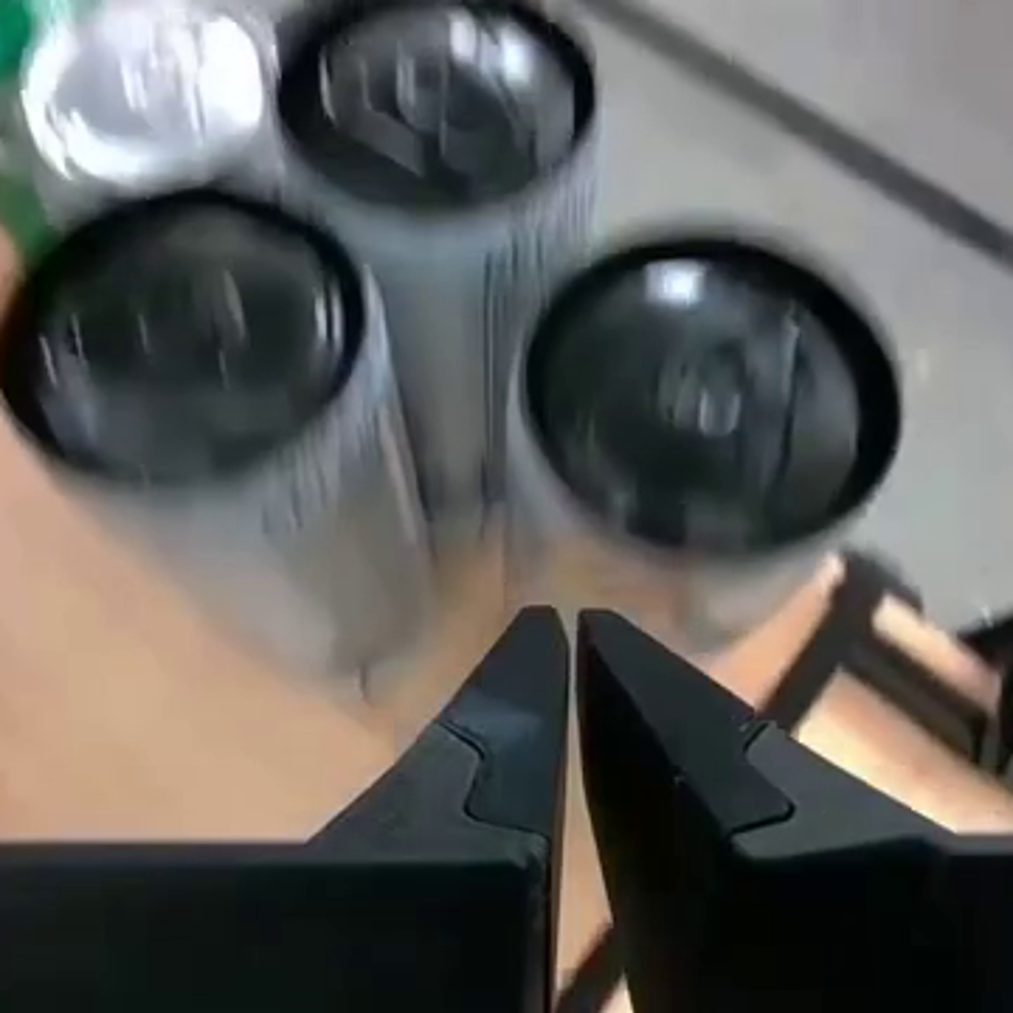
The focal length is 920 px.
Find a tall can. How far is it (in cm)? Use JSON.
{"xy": [189, 355], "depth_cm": 12.9}
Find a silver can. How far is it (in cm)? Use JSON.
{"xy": [704, 420], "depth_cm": 12.9}
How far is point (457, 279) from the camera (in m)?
0.150
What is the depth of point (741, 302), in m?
0.138
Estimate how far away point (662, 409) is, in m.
0.130
